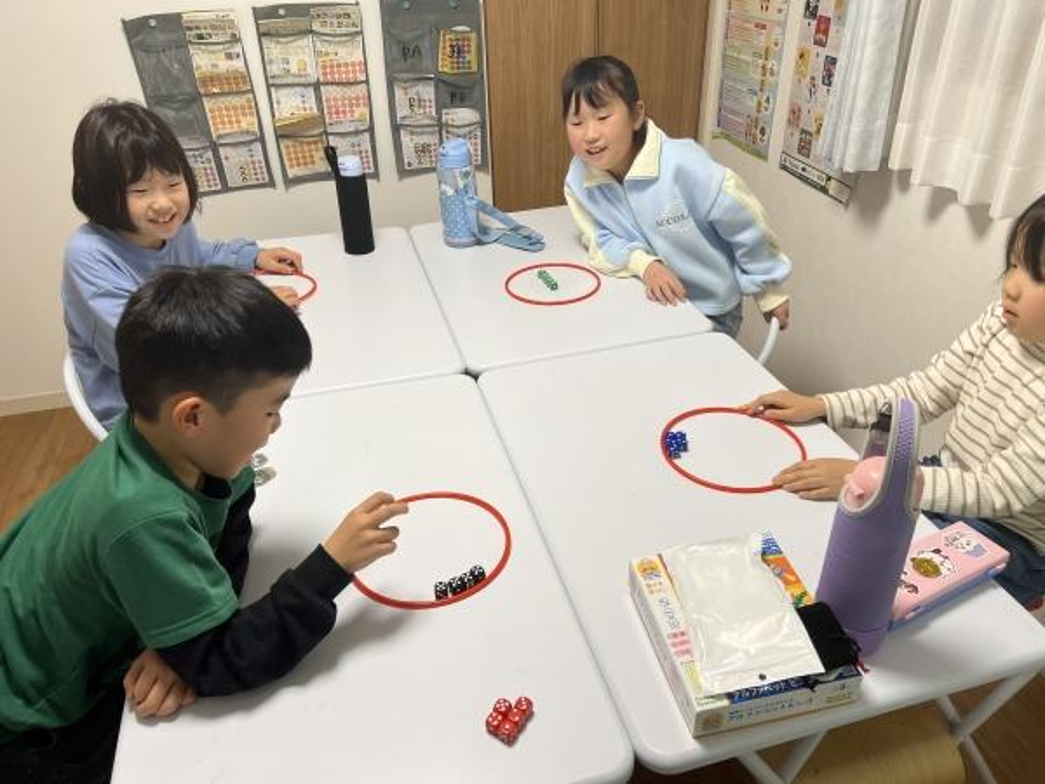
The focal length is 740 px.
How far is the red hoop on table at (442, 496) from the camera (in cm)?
87.6
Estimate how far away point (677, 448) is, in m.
1.111
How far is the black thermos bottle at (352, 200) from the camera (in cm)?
183.9
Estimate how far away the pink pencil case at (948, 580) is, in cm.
84.0
